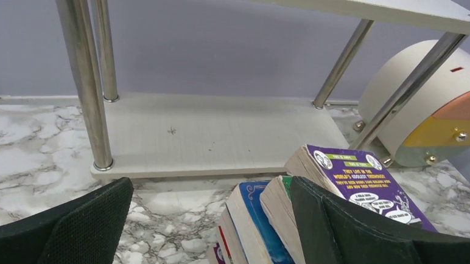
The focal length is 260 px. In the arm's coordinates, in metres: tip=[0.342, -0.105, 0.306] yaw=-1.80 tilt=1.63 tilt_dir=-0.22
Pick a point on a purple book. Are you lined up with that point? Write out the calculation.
Purple book: pixel (360, 176)
Where the gripper would land if lowered straight down: below the picture
Offset right in the picture ~ 0.163 m
Offset up in the picture ~ 0.071 m
Picture right, in the arm's axes = (cos(yaw), sin(yaw)) = (cos(-1.80), sin(-1.80)) = (-0.227, -0.974)
Picture up, in the arm's axes = (-sin(yaw), cos(yaw)) = (0.974, -0.227)
Move = offset right * picture right + offset up * picture up = 0.163 * (-0.227, -0.974) + 0.071 * (0.974, -0.227) = (0.032, -0.175) m
Goal = tip + move = (0.342, -0.105) + (0.032, -0.175) = (0.374, -0.280) m
Length of the move = sqrt(0.032**2 + (-0.175)**2) = 0.178 m
Lined up (within 0.02 m)? 0.178 >= 0.02, so no
